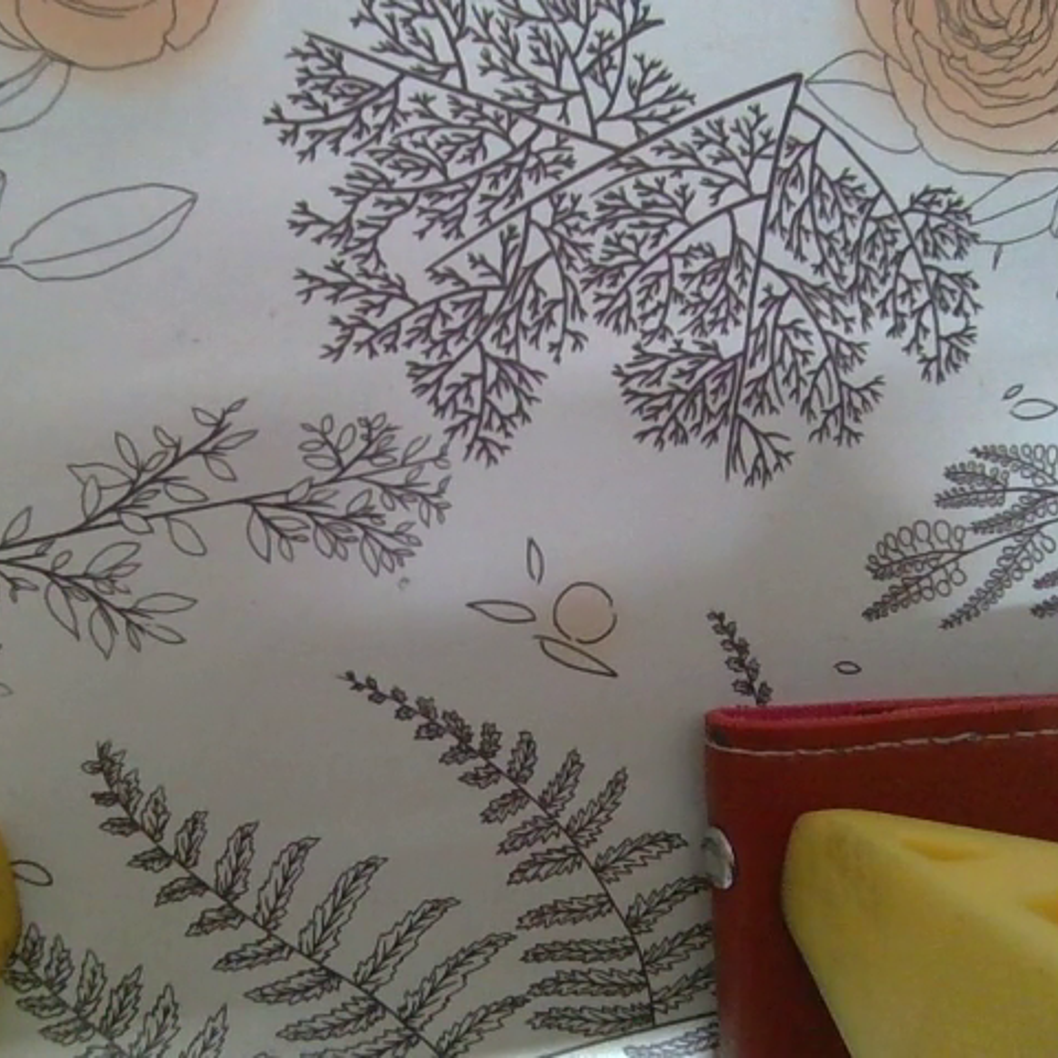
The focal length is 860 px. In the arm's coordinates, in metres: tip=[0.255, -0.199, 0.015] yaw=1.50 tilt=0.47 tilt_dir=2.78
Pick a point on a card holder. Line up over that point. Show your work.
Card holder: at (1012, 765)
Spot straight below the gripper: (421, 830)
Offset right in the image ≈ 0.063 m
Offset up in the image ≈ 0.007 m
Image right, in the arm's axes = (cos(yaw), sin(yaw)) = (cos(1.50), sin(1.50)) = (0.071, 0.997)
Image up, in the arm's axes = (-sin(yaw), cos(yaw)) = (-0.997, 0.071)
Move = offset right * image right + offset up * image up = 0.063 * (0.071, 0.997) + 0.007 * (-0.997, 0.071) = (-0.003, 0.063) m
Goal = tip + move = (0.255, -0.199) + (-0.003, 0.063) = (0.252, -0.136) m
Distance to move = sqrt((-0.003)^2 + 0.063^2) = 0.063 m
Lined up before the move (within 0.02 m)? 0.063 >= 0.02, so no
